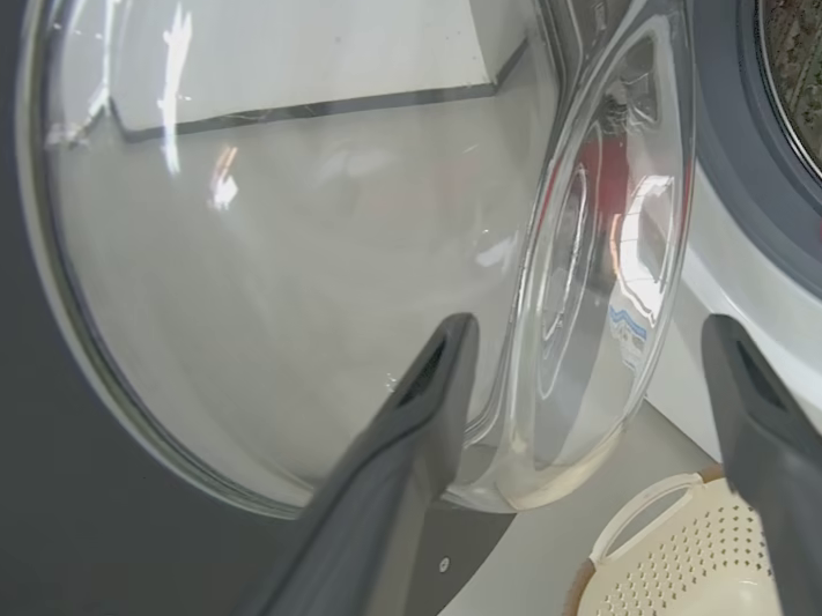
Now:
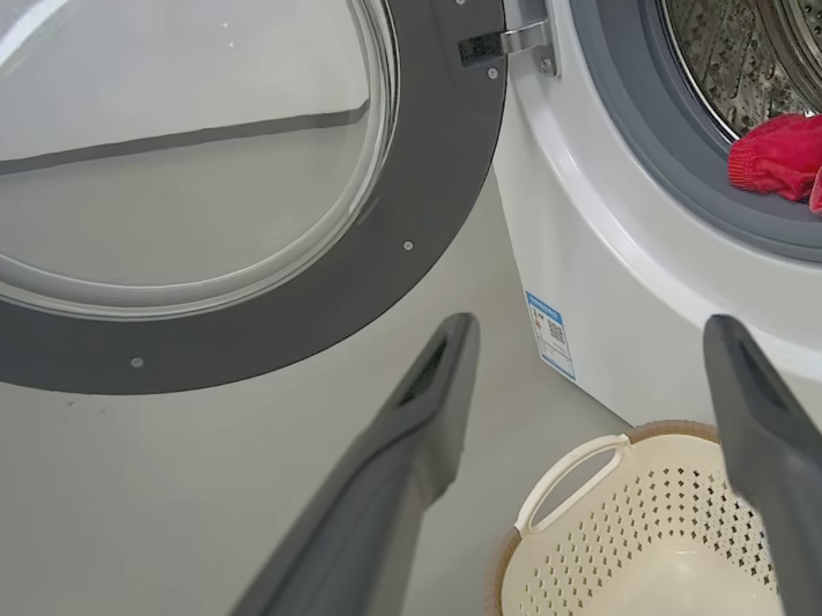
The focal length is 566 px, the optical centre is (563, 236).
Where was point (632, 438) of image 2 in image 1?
[705, 477]
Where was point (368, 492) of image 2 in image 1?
on the gripper
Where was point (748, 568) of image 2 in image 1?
hidden
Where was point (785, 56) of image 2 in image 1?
out of view
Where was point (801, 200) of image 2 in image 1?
out of view
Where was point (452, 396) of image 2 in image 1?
on the gripper
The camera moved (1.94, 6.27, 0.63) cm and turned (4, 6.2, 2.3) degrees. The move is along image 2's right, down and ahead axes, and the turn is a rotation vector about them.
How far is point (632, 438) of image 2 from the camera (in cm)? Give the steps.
In image 1: (705, 477)
Lens distortion: small
Corrected for the turn = (705, 477) rotated by (-4, -6.2, -2.3) degrees = (655, 514)
Parallax in y = 514 - 438 = 76 px
Pixels from centre = 514 - 236 = 278 px
Depth = (focal length * move down - pixels from centre * move ahead) / parallax = (566 * 6.27 - 278 * 0.63) / 76 = (3548.82 - 175.14) / 76 = 3373.68 / 76 = 44.4 cm
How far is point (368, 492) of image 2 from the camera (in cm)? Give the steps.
In image 1: it moves with the camera, so can't triangulate
Depth by eye ≈ 6.6 cm
